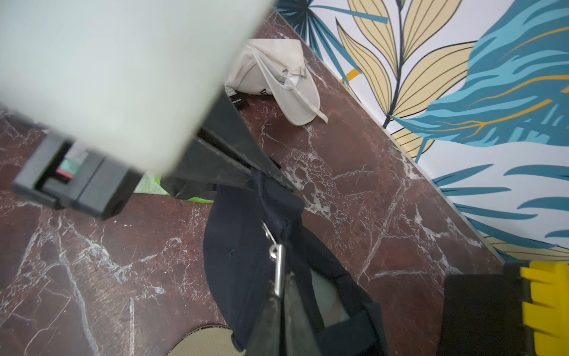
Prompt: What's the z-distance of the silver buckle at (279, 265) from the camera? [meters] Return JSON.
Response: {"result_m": 0.088}

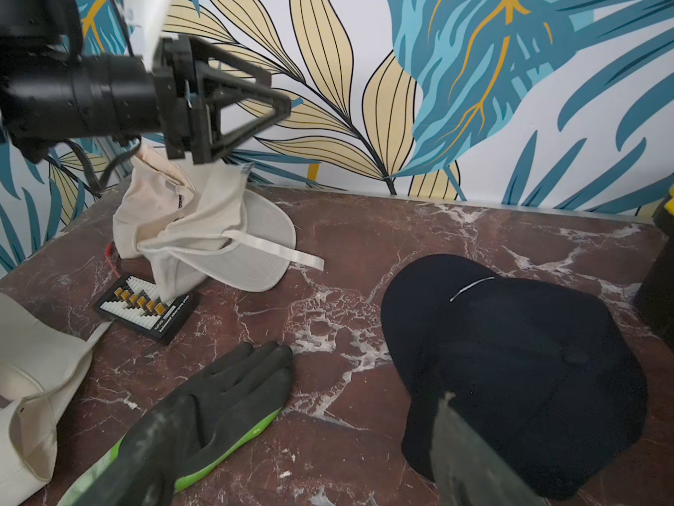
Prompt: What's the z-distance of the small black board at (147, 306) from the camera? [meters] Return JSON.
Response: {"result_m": 0.441}

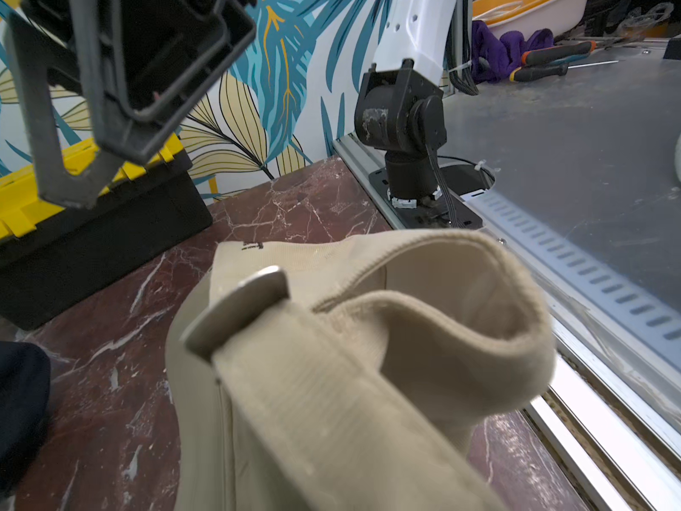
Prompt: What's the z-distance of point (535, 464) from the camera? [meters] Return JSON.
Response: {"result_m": 0.185}

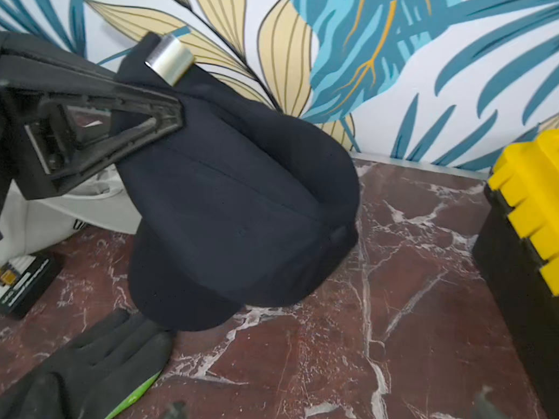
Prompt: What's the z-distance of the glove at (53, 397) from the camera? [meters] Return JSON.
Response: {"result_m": 0.366}

